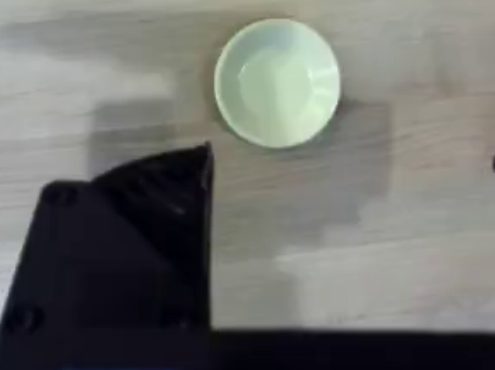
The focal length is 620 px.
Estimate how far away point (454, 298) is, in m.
0.420
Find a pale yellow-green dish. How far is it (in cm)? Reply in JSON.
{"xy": [276, 74], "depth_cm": 39.3}
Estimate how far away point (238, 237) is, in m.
0.399
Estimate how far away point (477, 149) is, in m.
0.417
